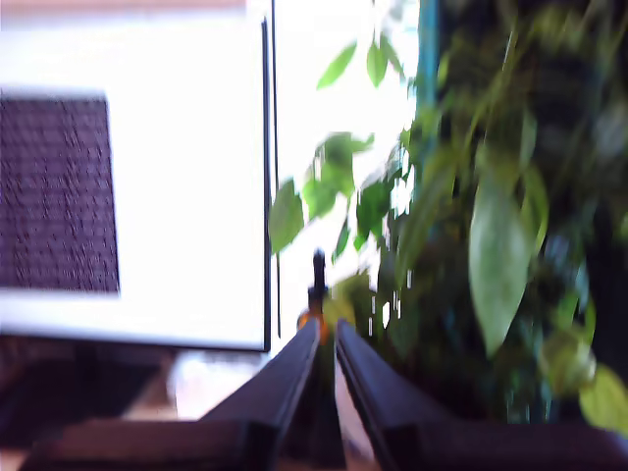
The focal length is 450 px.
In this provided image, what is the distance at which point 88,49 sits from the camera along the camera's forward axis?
16.44 inches

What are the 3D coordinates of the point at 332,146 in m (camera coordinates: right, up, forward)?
(0.013, 0.091, 0.457)

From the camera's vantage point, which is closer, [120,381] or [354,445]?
[354,445]

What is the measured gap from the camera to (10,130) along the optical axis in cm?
43.8

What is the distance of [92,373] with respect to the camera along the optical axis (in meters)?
0.604

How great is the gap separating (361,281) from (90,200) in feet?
0.916

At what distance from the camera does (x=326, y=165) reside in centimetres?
47.1

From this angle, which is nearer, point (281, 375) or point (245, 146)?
point (281, 375)

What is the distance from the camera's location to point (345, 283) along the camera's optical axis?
0.445 metres

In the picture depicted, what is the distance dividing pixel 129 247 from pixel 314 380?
15.44 inches

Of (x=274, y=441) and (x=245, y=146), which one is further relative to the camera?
(x=245, y=146)

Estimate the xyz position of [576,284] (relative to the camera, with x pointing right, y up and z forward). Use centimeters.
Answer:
(21.5, -4.1, 37.7)

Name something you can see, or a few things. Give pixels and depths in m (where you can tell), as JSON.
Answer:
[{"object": "main monitor", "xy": [138, 178], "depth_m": 0.437}, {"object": "plant", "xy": [471, 226]}]

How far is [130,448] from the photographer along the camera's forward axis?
0.053 m

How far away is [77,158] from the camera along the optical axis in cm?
43.8

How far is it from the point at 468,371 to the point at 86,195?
0.420 meters

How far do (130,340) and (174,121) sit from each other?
0.232 metres

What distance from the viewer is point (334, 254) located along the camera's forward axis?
0.557 meters
